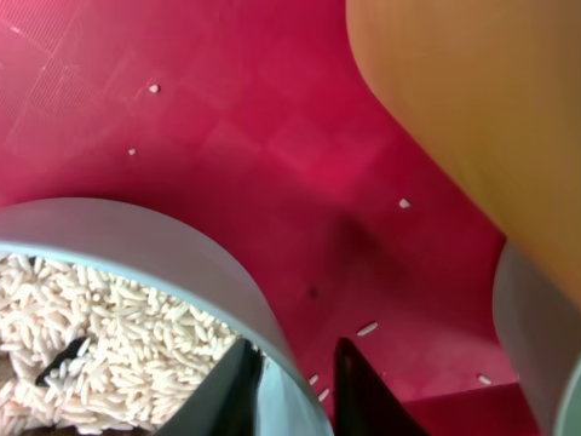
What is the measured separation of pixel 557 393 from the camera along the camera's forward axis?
0.08 metres

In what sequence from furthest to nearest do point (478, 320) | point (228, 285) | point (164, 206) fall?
point (478, 320), point (164, 206), point (228, 285)

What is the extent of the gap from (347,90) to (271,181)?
0.099 feet

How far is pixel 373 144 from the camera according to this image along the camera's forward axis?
103 mm

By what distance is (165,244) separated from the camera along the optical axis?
0.275 feet

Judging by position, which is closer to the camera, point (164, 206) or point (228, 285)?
point (228, 285)

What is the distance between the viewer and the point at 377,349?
13.0 centimetres

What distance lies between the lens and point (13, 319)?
0.294 feet

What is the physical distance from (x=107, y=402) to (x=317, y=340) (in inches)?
2.45

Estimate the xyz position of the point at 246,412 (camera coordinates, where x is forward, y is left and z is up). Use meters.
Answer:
(0.079, 0.009, -0.039)

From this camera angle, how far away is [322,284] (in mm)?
119

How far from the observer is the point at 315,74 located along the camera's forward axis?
95mm

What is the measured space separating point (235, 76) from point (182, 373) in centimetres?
7.4

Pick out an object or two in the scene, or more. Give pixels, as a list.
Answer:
- yellow cup (515,121)

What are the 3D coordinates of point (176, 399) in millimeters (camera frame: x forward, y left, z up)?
(100, 29, -46)

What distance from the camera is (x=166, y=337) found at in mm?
96

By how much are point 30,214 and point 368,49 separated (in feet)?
0.27

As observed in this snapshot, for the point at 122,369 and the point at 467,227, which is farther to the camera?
the point at 467,227
